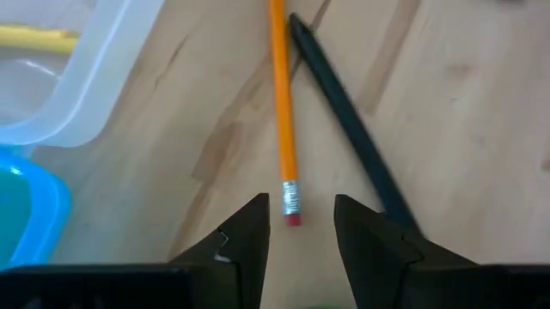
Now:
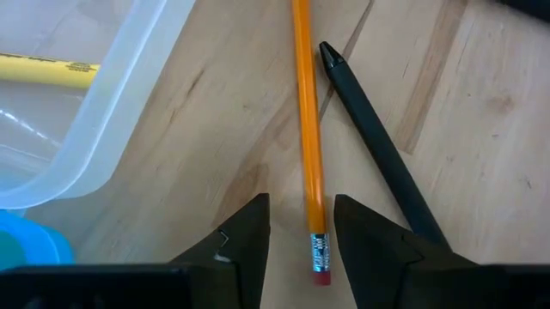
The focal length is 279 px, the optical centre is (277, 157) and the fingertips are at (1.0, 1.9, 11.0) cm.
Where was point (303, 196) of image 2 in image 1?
[275, 152]
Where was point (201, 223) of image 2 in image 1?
[182, 174]
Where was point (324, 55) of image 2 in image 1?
[293, 26]
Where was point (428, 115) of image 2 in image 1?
[390, 80]
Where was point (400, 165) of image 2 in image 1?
[364, 131]
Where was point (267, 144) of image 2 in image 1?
[241, 105]
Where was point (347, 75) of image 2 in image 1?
[314, 46]
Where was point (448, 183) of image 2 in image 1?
[406, 142]
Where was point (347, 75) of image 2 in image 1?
[314, 47]
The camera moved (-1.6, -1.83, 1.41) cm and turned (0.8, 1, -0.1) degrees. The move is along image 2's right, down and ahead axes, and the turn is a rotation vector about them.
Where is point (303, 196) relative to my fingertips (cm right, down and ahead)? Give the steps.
In image 1: (275, 152)
Lens distortion: small
Without the rotation = (275, 152) rotated by (-0.8, -1, 0.1) degrees = (270, 156)
Disparity in y = 156 - 196 = -40 px
Pixels from centre = 156 - 157 = -1 px
Depth = (focal length * move down - pixels from centre * move ahead) / disparity = (279 * (-1.83) - (-1) * 1.41) / (-40) = (-510.57 - (-1.41)) / (-40) = -509.16 / (-40) = 12.7 cm
Right of the camera = (x - centre x) * depth / focal length = (303 - 277) * 12.7 / 279 = 1.2 cm
Down from the camera = (y - centre y) * depth / focal length = (196 - 157) * 12.7 / 279 = 1.8 cm
From the fingertips = (right, down, depth) - fingertips = (1.2, 1.8, 12.7) - (1.0, 1.9, 11.0) = (0.2, -0.1, 1.7) cm
Is that point where the fingertips would close? no
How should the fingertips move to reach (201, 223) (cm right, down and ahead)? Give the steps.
In image 1: (182, 174)
Lens distortion: small
Without the rotation = (182, 174) rotated by (-0.8, -1, 0.1) degrees = (176, 178)
Disparity in y = 178 - 223 = -45 px
Pixels from centre = 178 - 157 = 21 px
Depth = (focal length * move down - pixels from centre * move ahead) / disparity = (279 * (-1.83) - 21 * 1.41) / (-45) = (-510.57 - 29.61) / (-45) = -540.18 / (-45) = 12.0 cm
Right of the camera = (x - centre x) * depth / focal length = (201 - 277) * 12.0 / 279 = -3.3 cm
Down from the camera = (y - centre y) * depth / focal length = (223 - 157) * 12.0 / 279 = 2.8 cm
From the fingertips = (right, down, depth) - fingertips = (-3.3, 2.8, 12.0) - (1.0, 1.9, 11.0) = (-4.3, 0.9, 1.0) cm
Is that point where the fingertips would close? maybe
